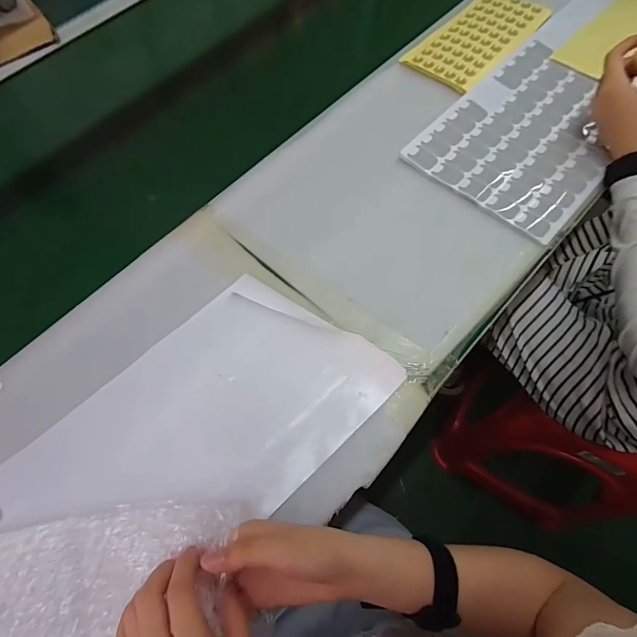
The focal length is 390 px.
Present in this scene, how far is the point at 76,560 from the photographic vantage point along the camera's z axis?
26.9cm

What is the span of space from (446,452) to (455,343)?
726mm

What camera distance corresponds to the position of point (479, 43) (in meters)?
0.59

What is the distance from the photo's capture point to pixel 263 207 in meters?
0.46

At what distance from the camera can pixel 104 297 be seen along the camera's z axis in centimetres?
40.5

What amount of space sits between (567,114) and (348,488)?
530 millimetres

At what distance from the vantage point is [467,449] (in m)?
0.95

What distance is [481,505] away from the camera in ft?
3.24

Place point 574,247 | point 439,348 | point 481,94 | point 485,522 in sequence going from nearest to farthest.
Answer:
point 439,348
point 481,94
point 574,247
point 485,522

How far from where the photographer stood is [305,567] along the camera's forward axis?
0.795 feet

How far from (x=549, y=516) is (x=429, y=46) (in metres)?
1.01

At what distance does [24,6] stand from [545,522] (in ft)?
4.77

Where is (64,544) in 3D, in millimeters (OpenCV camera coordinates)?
(-192, 171, 270)

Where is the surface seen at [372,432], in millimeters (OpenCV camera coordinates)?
(48, 104, 344)

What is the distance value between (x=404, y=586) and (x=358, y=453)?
4.05 inches

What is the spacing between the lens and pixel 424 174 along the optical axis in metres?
0.48

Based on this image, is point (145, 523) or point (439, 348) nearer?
point (145, 523)

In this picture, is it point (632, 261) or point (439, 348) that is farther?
point (632, 261)

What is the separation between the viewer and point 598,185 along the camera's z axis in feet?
1.57

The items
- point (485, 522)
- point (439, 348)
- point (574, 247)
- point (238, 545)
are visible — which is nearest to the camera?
point (238, 545)

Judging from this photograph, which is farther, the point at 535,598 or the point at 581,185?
the point at 581,185

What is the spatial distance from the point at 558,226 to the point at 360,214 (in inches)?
8.46

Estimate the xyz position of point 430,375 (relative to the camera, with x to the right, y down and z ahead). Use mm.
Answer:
(106, 57, 376)
